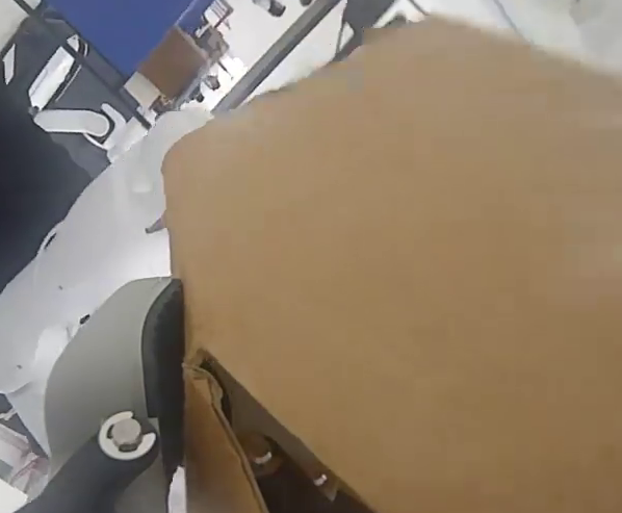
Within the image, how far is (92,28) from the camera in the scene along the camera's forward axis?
24.19 inches

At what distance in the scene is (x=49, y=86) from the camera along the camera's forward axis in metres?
3.073

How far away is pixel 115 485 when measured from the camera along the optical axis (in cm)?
7.3

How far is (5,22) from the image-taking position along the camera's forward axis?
101.63 inches

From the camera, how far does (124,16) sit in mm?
620

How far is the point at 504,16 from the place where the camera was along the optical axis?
5.872 m

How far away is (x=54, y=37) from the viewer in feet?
9.109

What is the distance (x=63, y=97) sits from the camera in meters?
3.222

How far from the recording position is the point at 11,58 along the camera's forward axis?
3059 mm
